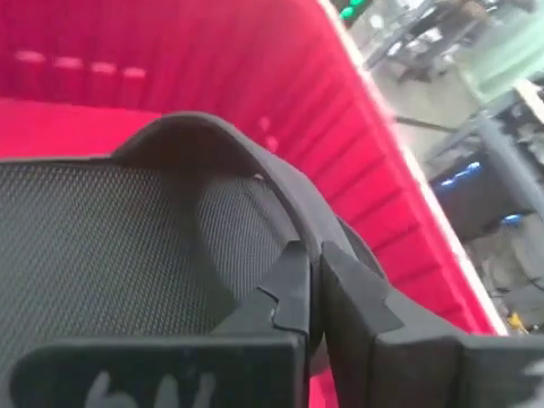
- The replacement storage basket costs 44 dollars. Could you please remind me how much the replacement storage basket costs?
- The replacement storage basket costs 44 dollars.
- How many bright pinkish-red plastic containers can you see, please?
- There is one bright pinkish-red plastic container.
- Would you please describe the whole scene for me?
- A dark gripper is holding the edge of a dark grey, mesh-textured item with a smooth border. Behind it is a bright pinkish-red plastic container with ribbed sides. The background at the right is blurry, with a pale floor, some dark equipment and a few small blue and green lights.
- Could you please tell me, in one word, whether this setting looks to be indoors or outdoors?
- Indoors
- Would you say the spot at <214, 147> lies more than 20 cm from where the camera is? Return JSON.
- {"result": false}
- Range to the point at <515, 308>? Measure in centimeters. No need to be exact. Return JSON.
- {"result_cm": 256}
